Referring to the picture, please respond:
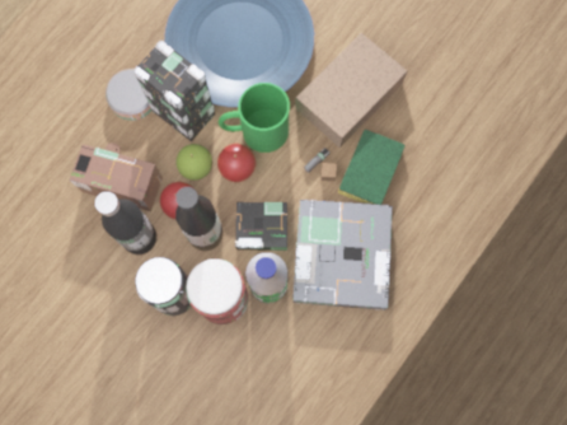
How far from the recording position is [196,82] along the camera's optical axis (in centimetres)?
109.4

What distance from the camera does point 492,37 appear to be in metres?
1.294

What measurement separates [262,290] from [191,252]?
0.194 metres

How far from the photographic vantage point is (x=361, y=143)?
47.97 inches

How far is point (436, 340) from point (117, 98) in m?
1.170

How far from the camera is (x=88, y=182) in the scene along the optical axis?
115.5cm

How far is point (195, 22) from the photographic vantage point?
129.7cm

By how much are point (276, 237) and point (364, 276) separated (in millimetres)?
154

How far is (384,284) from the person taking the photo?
1.156 meters

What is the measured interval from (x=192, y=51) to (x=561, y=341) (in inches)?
51.91

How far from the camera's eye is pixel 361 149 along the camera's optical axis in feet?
3.989

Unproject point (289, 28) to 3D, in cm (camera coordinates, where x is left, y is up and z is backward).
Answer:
(-1.0, 32.6, -129.2)

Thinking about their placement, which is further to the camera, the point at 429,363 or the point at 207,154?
the point at 429,363

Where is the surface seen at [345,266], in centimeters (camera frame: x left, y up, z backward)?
(-9.8, -8.6, -116.3)

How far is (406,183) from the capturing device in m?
1.230
